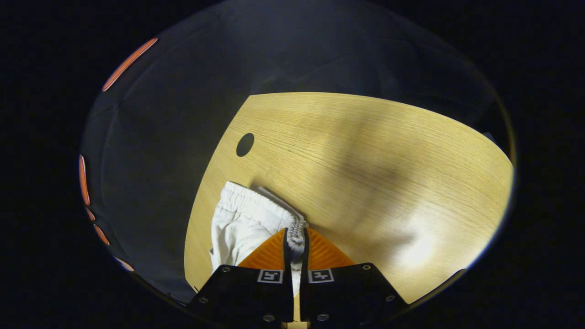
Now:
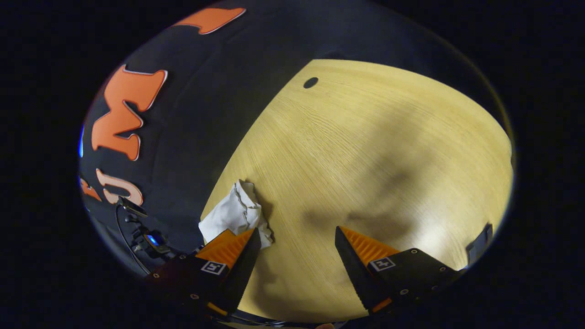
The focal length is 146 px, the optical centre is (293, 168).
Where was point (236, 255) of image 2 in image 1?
on the gripper
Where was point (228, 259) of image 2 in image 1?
on the gripper
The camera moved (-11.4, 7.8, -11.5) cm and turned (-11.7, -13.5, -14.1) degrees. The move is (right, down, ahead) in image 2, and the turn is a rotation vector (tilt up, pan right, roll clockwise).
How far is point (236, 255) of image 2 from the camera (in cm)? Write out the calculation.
Same point in image 1: it moves with the camera, so can't triangulate
Depth by eye ≈ 8.7 cm
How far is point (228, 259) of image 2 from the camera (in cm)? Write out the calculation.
Same point in image 1: it moves with the camera, so can't triangulate
Depth by eye ≈ 7.9 cm
